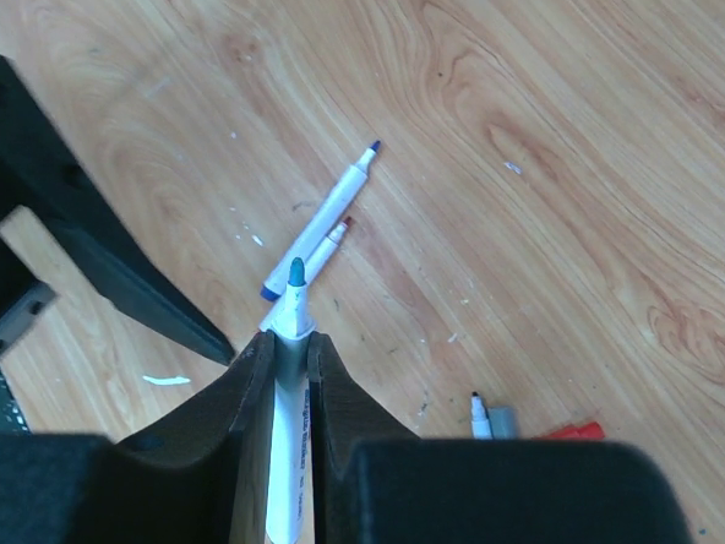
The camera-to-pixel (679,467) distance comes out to 26.3cm.
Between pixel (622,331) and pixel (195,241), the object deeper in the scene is pixel (195,241).
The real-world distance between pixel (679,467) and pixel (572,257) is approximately 11.1cm.
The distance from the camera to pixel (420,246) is 29.9cm.
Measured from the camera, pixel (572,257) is 28.2cm away.
